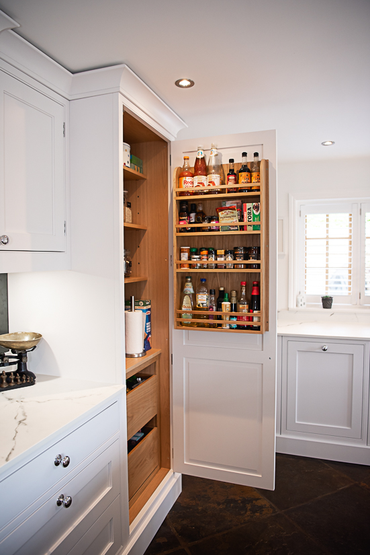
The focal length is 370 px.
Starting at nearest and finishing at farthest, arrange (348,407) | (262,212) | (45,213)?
(45,213), (262,212), (348,407)

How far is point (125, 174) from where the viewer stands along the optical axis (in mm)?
2199

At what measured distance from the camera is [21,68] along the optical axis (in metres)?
1.51

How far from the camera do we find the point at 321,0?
49.8 inches

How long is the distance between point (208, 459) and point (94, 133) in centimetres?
195

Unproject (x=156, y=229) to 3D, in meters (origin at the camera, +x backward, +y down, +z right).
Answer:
(-2.33, -0.30, -0.18)

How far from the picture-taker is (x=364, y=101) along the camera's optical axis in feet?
6.98

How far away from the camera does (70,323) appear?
1.85 metres

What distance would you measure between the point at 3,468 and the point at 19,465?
0.24 ft

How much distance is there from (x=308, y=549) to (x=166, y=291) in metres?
1.58

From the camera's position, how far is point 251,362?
2.15 metres

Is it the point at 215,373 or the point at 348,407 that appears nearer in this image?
the point at 215,373

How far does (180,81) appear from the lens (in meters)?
1.82

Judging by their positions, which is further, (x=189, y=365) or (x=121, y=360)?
(x=189, y=365)

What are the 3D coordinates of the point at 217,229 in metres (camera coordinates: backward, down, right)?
(-2.09, -0.27, 0.18)

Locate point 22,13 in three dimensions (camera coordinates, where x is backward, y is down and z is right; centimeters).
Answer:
(-133, -94, -58)

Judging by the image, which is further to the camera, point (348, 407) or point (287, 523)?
point (348, 407)

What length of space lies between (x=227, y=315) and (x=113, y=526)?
3.72 ft

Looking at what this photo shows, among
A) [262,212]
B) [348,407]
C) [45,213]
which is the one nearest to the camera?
[45,213]

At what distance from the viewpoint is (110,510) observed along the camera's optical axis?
1606 millimetres

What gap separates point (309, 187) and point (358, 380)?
181cm

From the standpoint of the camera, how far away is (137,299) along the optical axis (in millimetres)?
2410

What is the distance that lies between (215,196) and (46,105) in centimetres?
95
